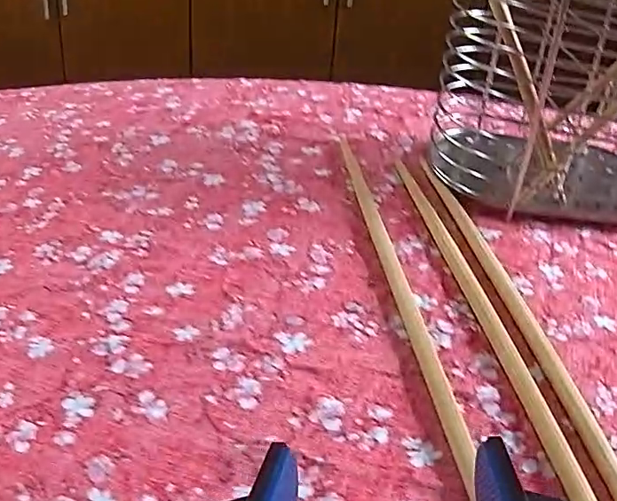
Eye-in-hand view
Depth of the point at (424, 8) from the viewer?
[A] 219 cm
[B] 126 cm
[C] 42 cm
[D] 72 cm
B
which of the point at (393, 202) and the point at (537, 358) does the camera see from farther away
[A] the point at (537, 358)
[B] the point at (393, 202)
B
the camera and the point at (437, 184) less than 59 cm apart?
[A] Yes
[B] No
A
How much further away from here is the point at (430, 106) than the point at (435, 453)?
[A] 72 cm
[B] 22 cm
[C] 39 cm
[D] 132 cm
B
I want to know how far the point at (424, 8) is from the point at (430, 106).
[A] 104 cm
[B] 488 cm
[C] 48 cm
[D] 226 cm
A
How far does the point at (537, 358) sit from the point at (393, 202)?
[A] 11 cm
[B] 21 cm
A
